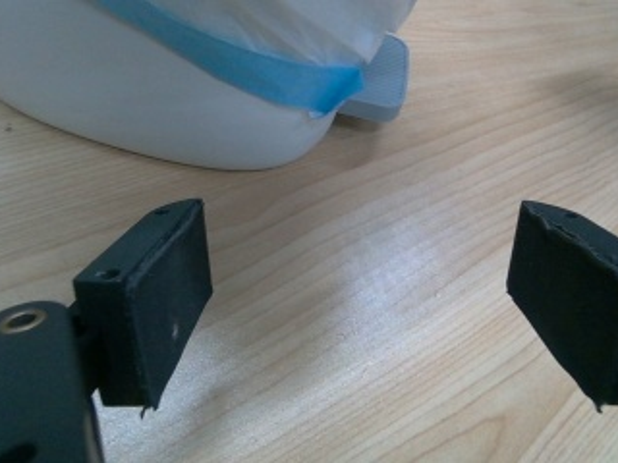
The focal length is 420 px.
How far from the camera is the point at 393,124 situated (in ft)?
0.805

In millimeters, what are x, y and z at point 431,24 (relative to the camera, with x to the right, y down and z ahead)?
(97, -164, 324)

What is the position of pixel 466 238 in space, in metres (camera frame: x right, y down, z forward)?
(0.079, 0.003, 0.206)

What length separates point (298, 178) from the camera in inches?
8.18

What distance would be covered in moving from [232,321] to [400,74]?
0.506 ft

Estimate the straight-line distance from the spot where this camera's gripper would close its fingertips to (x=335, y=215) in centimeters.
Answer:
8.9

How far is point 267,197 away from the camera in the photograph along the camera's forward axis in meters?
0.198

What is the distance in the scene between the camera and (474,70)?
0.977ft

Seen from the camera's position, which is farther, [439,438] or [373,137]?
[373,137]

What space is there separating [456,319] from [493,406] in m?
0.037

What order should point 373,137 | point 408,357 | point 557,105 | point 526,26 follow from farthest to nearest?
point 526,26 > point 557,105 > point 373,137 > point 408,357

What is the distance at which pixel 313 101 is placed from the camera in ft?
0.545

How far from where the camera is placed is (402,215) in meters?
0.207

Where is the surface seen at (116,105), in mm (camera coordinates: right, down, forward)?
(-75, -50, 169)

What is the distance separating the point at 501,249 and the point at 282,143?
0.120 meters

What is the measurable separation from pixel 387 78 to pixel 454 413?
0.163m

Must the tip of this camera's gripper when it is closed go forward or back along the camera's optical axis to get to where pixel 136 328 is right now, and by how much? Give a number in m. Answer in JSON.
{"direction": "back", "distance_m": 0.038}

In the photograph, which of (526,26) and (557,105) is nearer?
(557,105)

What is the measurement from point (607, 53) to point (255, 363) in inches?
16.26

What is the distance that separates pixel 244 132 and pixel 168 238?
9.9cm

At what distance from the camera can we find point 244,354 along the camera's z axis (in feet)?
0.510

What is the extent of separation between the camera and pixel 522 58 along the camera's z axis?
32.2 centimetres

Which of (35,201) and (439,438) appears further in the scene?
(35,201)

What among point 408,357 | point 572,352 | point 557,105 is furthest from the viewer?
point 557,105

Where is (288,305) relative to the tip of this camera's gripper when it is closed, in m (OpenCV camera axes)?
(-0.025, 0.028, 0.059)

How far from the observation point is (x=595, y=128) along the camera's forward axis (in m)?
0.288

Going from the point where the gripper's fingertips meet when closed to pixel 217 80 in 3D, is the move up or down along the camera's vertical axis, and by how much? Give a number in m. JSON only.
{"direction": "up", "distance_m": 0.056}
